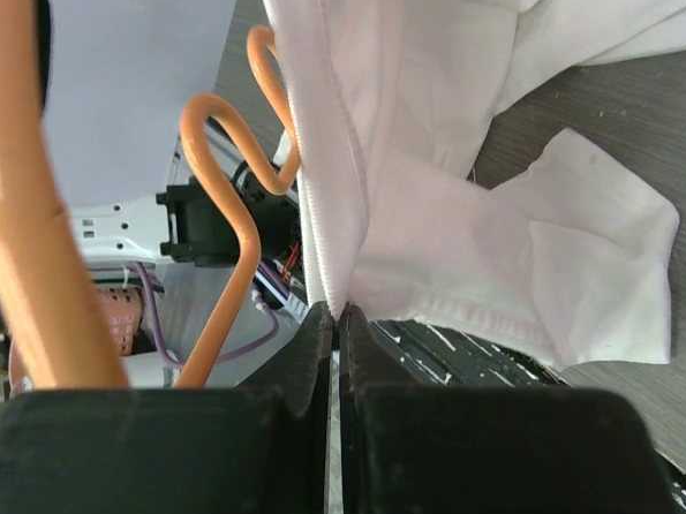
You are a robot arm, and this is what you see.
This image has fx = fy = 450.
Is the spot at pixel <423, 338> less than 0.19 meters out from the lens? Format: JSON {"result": false}
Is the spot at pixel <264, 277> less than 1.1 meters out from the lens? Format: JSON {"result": true}
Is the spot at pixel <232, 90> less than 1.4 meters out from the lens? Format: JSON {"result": true}
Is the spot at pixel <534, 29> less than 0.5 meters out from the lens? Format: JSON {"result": true}
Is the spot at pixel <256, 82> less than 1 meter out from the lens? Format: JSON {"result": true}
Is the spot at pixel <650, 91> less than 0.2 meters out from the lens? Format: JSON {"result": false}
